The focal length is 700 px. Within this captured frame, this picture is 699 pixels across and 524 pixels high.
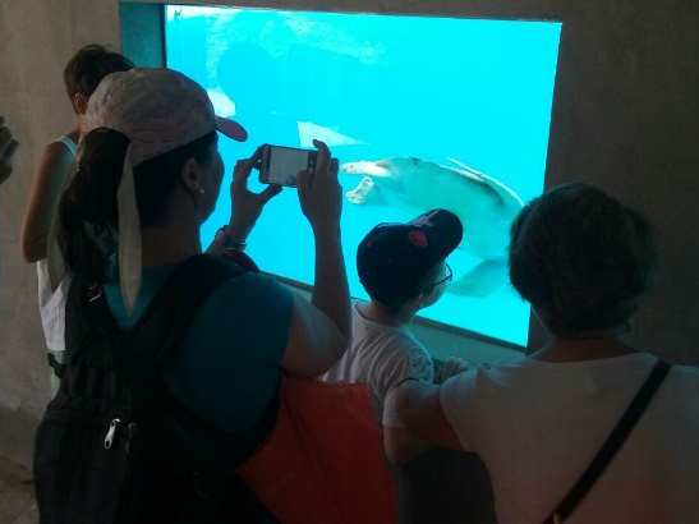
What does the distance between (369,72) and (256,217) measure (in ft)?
10.3

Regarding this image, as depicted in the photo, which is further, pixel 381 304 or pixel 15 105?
pixel 15 105

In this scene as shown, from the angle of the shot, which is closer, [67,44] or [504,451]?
[504,451]

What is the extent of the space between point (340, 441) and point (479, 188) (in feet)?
5.11

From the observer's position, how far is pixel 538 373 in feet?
4.05

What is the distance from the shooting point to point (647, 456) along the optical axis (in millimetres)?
1136

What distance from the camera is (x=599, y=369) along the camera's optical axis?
1195mm

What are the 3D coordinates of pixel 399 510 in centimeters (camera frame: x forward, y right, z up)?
(231, 16, -81)

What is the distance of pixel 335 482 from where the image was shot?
1354 mm

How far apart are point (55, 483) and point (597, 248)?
1.06 metres

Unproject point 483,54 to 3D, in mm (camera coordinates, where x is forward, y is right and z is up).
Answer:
(4400, 837, 1296)

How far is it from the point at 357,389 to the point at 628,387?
503 millimetres

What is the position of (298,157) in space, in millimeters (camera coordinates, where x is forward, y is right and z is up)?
(1682, -122, 249)

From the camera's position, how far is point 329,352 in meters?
1.33

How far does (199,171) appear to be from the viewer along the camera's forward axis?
1319 millimetres

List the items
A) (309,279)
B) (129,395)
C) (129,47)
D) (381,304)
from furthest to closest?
(309,279)
(129,47)
(381,304)
(129,395)

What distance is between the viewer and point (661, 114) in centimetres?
168

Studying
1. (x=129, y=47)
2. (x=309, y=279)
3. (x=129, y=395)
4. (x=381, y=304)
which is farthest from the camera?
(x=309, y=279)

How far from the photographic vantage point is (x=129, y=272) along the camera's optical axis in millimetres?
1203

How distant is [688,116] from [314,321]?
102cm

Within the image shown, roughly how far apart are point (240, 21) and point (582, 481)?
3430mm

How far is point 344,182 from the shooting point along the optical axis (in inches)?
188

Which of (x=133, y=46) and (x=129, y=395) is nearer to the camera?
(x=129, y=395)
